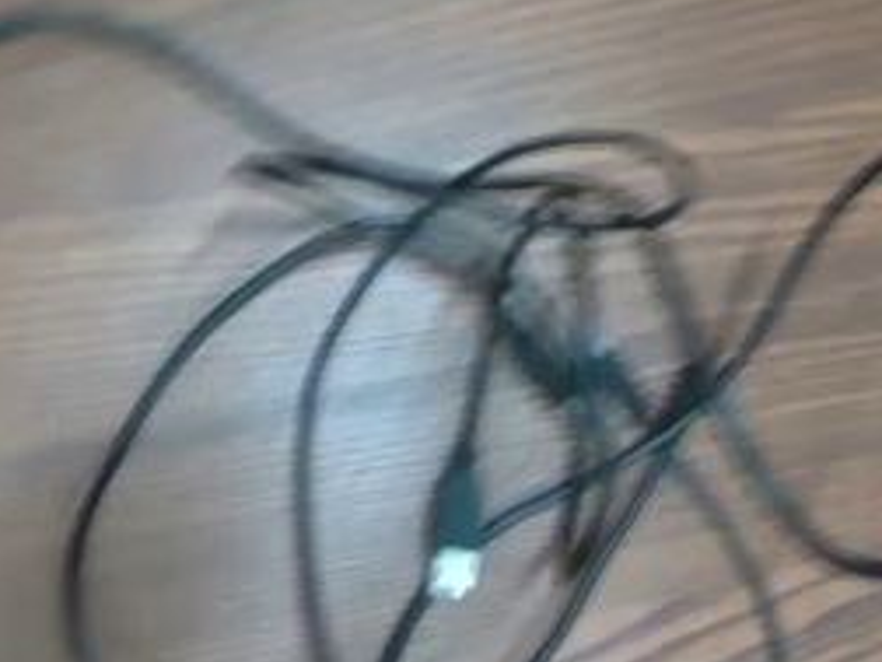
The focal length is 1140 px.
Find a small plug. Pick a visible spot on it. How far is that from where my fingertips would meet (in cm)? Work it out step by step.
Where the fingertips would meet: pixel (430, 608), depth ≈ 9.5 cm
Small plug: pixel (456, 502), depth ≈ 38.0 cm
Ahead = object depth - fingertip depth = 38.0 - 9.5 = 28.5 cm
Right of the fingertips ≈ 0.6 cm
Down from the fingertips ≈ 6.5 cm
Distance = √(ahead² + right² + down²) = √(28.5² + 0.6² + 6.5²) = 29.2 cm
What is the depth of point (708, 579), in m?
0.395
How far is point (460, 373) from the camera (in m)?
0.396
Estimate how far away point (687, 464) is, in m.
0.403
